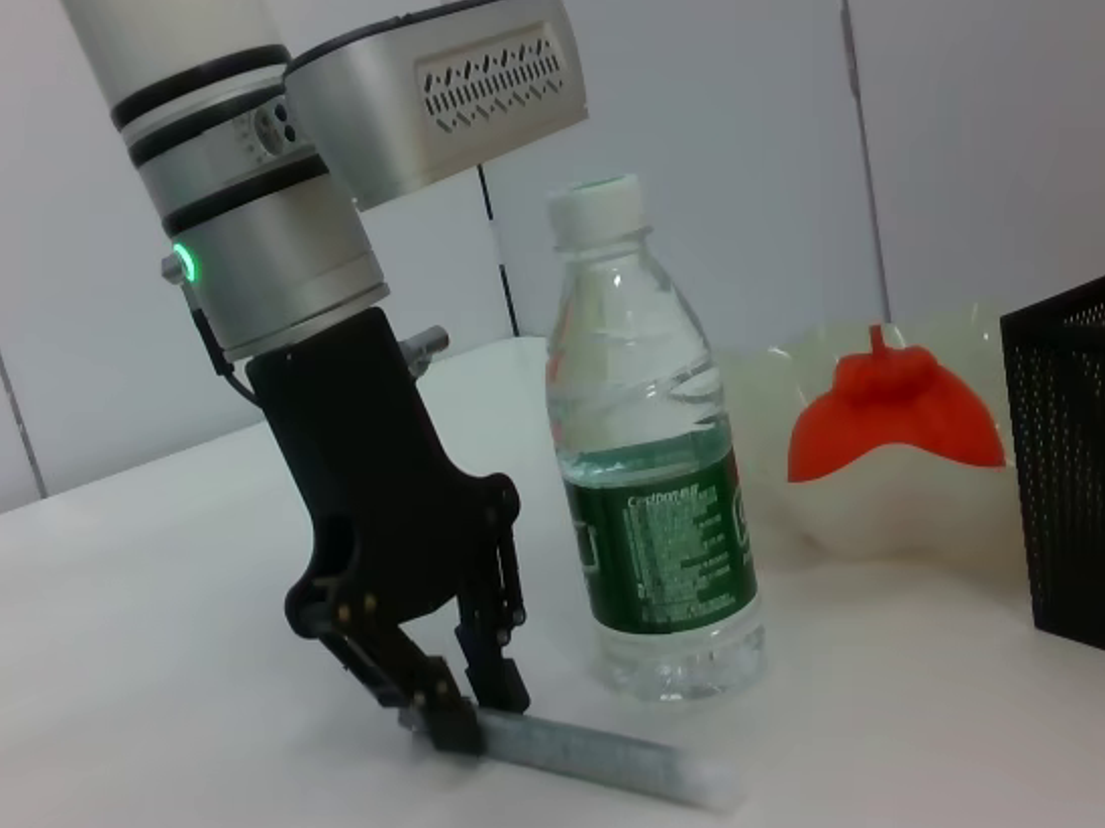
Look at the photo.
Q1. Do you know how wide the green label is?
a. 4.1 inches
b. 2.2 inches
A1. b. 2.2 inches

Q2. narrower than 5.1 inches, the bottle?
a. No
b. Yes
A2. b. Yes

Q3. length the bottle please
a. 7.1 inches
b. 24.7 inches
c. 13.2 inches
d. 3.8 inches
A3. a. 7.1 inches

